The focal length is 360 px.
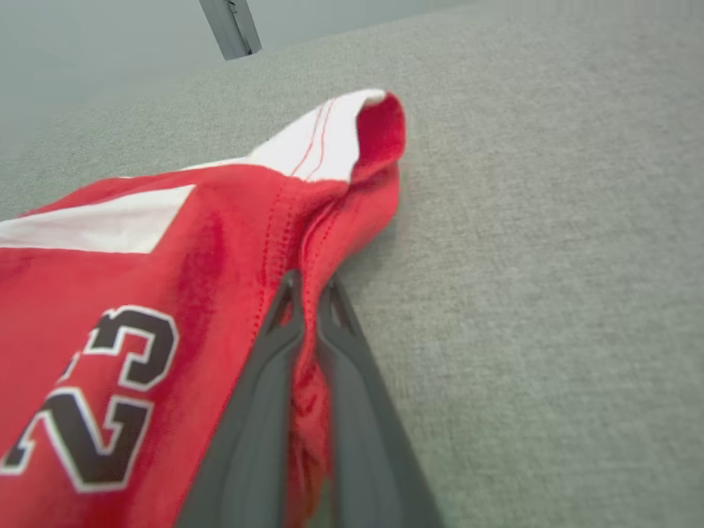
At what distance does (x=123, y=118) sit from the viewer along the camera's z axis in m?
0.228

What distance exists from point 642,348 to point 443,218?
7.1cm

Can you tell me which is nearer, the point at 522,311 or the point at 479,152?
the point at 522,311

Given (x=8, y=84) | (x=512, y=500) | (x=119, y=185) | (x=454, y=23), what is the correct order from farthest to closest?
(x=8, y=84)
(x=454, y=23)
(x=119, y=185)
(x=512, y=500)

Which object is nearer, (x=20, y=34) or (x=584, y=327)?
(x=584, y=327)

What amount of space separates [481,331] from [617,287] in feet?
0.146

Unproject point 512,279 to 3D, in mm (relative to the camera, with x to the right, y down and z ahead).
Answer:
(52, 5, 122)

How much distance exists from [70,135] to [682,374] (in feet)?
1.101

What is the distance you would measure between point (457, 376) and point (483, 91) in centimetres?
14.4

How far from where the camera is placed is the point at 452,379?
107 mm

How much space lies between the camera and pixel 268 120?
19.4 centimetres

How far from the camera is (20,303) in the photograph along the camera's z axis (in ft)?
0.396

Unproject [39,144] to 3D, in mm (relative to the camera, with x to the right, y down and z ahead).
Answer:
(-224, -86, 230)

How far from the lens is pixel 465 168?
0.502ft

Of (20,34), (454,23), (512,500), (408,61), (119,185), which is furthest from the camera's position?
(20,34)

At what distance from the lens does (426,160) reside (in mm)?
159

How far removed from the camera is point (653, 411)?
9.8cm

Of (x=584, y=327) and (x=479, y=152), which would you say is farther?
(x=479, y=152)

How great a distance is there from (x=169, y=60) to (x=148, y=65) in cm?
3.7

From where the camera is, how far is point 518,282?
0.121 metres

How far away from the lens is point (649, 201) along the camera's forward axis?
0.134 metres

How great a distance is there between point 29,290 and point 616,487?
0.196 meters

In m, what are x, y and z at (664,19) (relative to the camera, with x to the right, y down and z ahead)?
(0.176, -0.137, 0.206)
